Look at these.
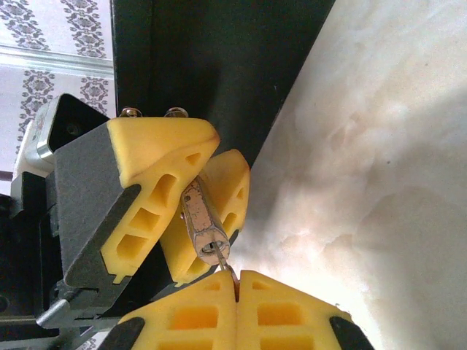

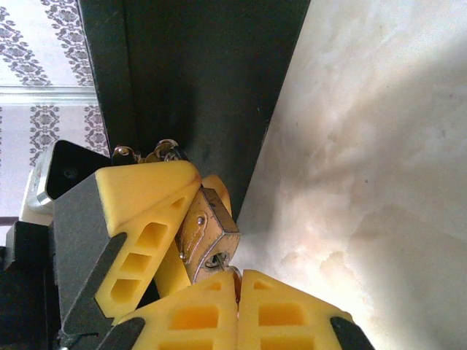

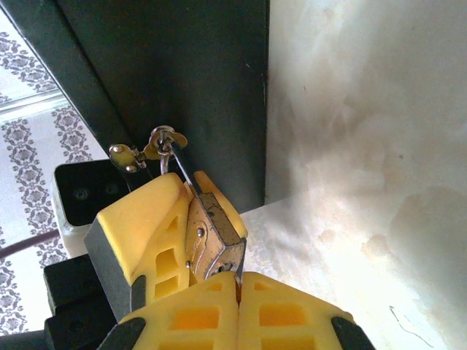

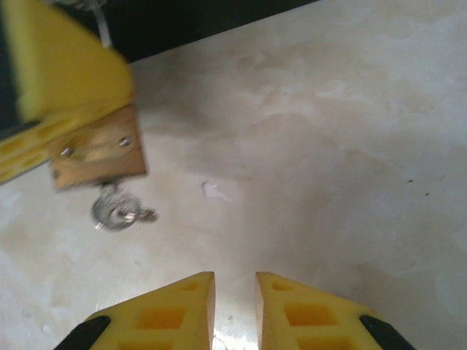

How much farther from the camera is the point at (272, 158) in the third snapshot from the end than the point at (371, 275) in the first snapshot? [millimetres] 66 mm.
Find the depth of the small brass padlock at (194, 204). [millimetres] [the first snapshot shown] 106 mm.
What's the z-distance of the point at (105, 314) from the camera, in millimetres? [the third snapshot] 139 mm.
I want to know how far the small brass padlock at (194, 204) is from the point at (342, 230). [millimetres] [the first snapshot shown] 57 mm.
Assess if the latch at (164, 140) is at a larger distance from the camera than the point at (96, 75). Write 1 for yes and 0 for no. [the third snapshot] 1
